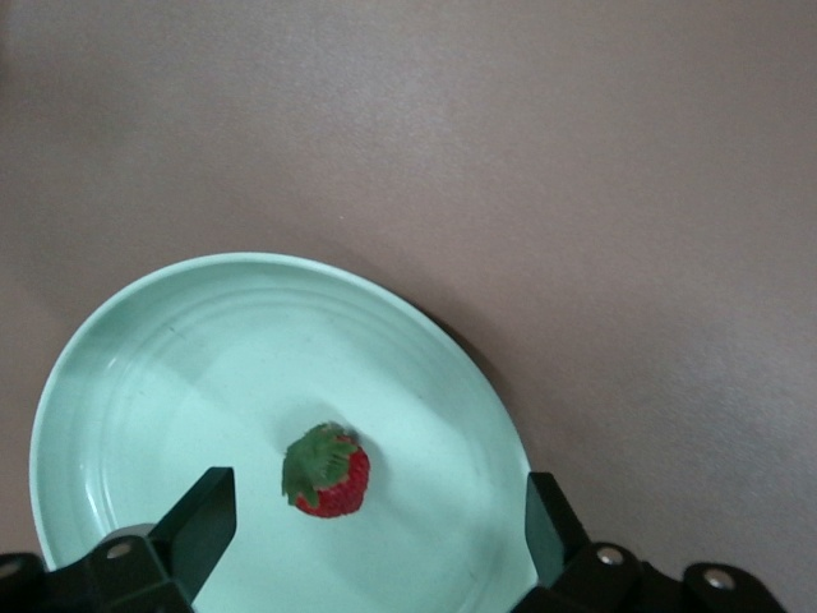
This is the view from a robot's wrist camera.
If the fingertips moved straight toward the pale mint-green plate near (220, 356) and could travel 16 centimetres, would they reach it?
yes
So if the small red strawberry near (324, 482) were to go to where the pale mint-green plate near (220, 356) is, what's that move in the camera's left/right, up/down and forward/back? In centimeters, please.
4.7 centimetres to the left; 4.1 centimetres up; 2.7 centimetres forward
